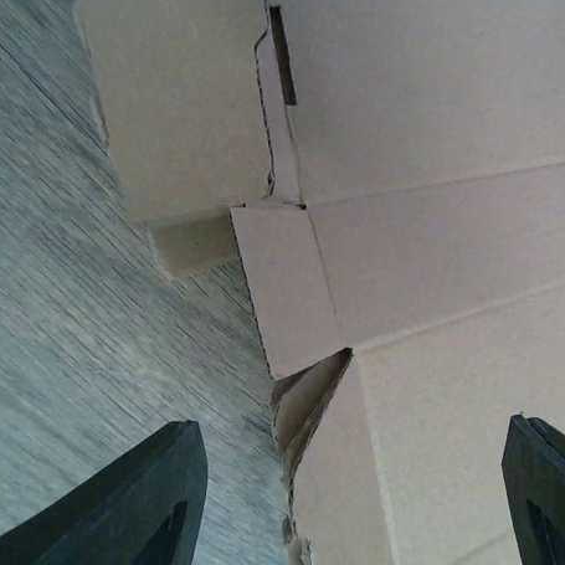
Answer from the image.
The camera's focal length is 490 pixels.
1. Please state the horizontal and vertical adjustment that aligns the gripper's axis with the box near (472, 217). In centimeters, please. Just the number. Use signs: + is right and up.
[4.4, 1.3]
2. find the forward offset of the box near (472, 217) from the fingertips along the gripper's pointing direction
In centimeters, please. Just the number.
10.2
